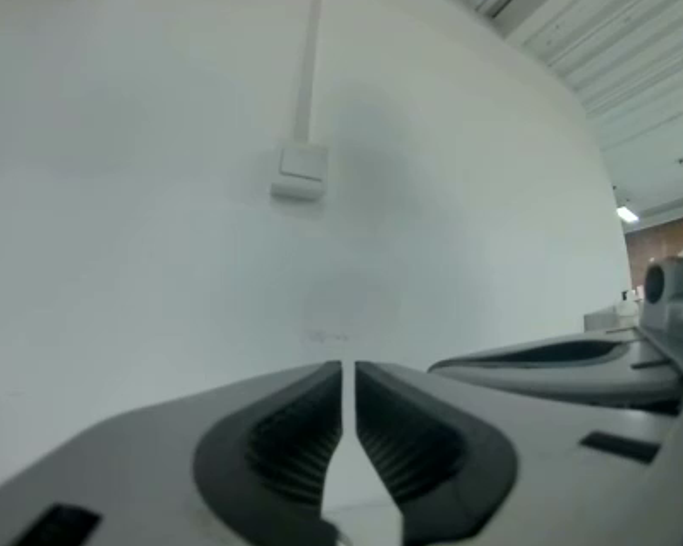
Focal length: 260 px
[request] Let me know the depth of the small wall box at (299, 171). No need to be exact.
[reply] 37 centimetres.
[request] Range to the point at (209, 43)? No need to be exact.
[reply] 37 centimetres.
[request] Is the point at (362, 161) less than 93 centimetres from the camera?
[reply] Yep.
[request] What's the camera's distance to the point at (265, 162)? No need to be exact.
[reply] 40 centimetres.
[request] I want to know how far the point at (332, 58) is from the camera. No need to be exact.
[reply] 47 centimetres.
